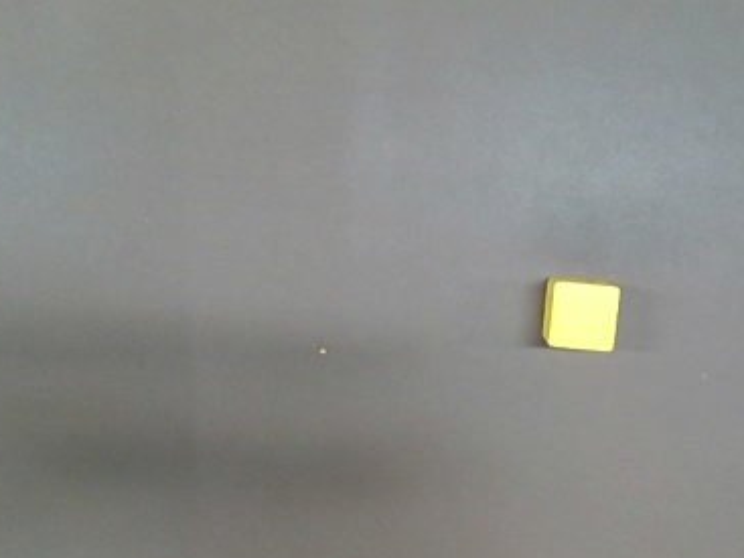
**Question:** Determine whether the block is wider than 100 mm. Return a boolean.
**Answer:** False

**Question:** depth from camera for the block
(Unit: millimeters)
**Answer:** 594 mm

